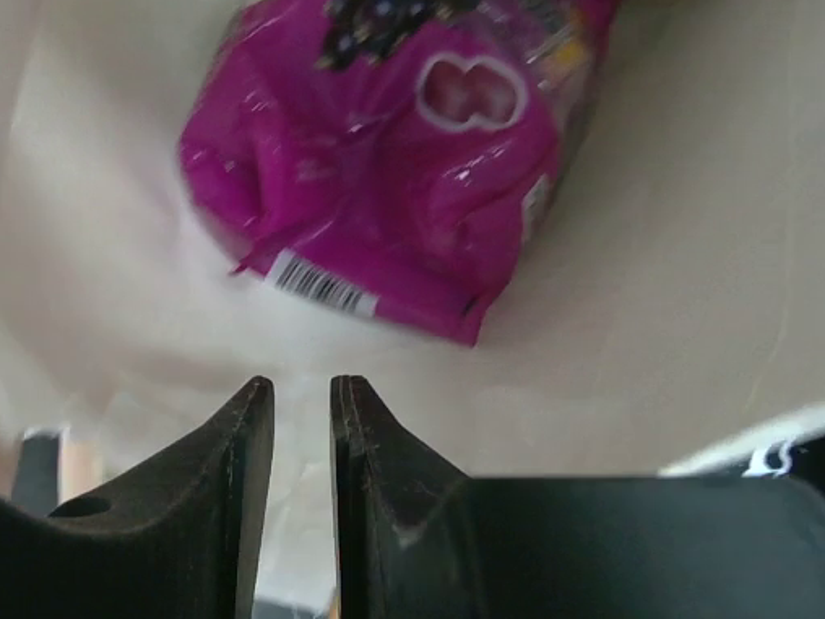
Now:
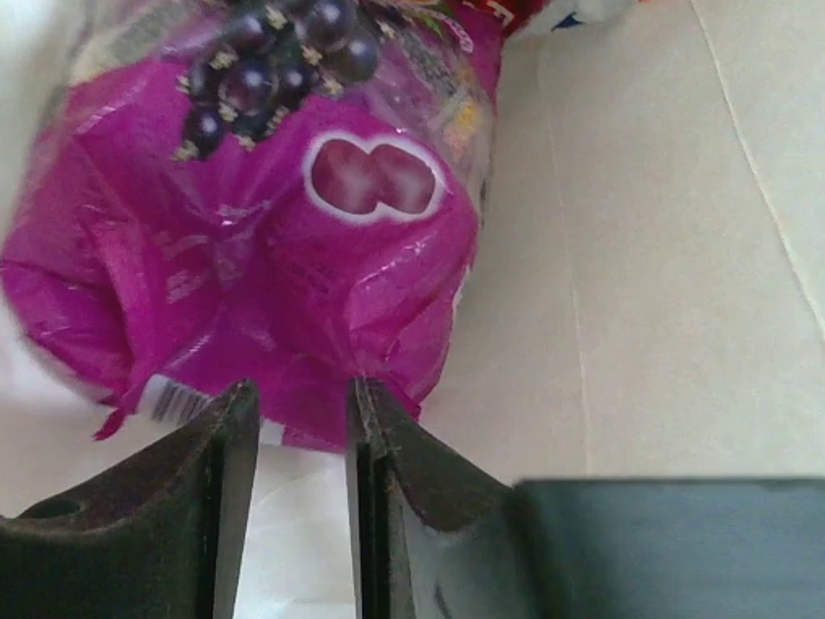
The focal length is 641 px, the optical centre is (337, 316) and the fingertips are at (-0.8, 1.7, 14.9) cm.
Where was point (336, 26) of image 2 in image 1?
out of view
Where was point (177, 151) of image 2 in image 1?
[318, 62]
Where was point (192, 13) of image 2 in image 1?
out of view
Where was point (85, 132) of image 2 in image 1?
[248, 40]
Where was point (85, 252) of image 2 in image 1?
[239, 136]
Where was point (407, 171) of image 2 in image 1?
[497, 88]
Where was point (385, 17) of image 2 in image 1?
out of view
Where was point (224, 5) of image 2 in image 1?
out of view
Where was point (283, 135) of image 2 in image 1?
[403, 56]
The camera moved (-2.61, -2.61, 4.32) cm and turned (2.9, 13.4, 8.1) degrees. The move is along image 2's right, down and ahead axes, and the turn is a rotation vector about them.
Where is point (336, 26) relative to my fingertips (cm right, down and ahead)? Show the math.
In image 1: out of view, so can't triangulate
Estimated depth ≈ 16.7 cm
Right of the camera = (x - centre x) * depth / focal length = (336 - 337) * 16.7 / 641 = 0.0 cm
Down from the camera = (y - centre y) * depth / focal length = (26 - 316) * 16.7 / 641 = -7.6 cm
Offset = (right, down, depth) - fingertips = (0.0, -7.6, 16.7) - (-0.8, 1.7, 14.9) = (0.8, -9.3, 1.8) cm
Between the fingers? no
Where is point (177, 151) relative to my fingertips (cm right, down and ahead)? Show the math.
In image 1: (318, 62)
Lens distortion: small
With the camera's turn undone = (318, 62) rotated by (-2.9, -13.4, -8.1) degrees = (132, 105)
Shift in y = 105 - 151 = -46 px
Pixels from centre = 105 - 316 = -211 px
Depth = (focal length * move down - pixels from centre * move ahead) / shift = (641 * (-2.61) - (-211) * 4.32) / (-46) = (-1673.01 - (-911.52)) / (-46) = -761.49 / (-46) = 16.6 cm
Right of the camera = (x - centre x) * depth / focal length = (177 - 337) * 16.6 / 641 = -4.1 cm
Down from the camera = (y - centre y) * depth / focal length = (151 - 316) * 16.6 / 641 = -4.3 cm
Offset = (right, down, depth) - fingertips = (-4.1, -4.3, 16.6) - (-0.8, 1.7, 14.9) = (-3.3, -6.0, 1.7) cm
Between the fingers? no
